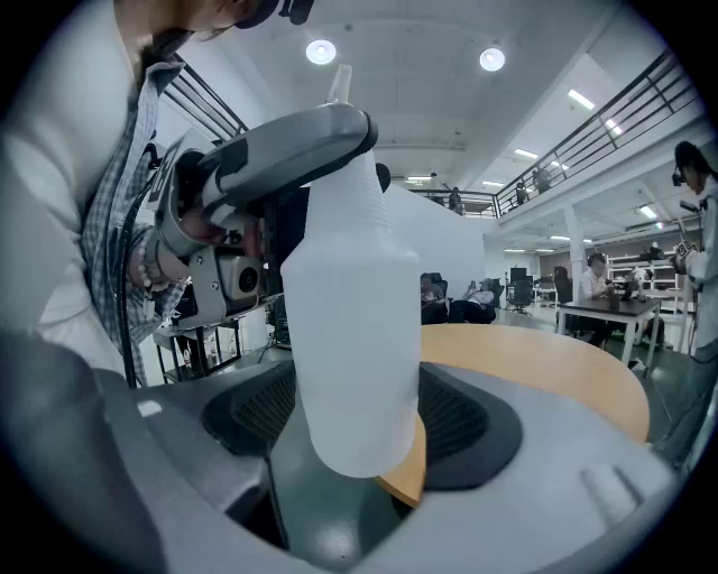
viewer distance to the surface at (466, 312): 2013 mm
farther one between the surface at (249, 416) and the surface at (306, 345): the surface at (306, 345)
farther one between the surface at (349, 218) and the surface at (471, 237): the surface at (471, 237)
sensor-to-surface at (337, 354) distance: 73 mm
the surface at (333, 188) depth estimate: 70 mm
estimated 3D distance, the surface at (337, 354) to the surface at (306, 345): 16 mm
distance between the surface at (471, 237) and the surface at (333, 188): 3023 mm
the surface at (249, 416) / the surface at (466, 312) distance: 2449 mm
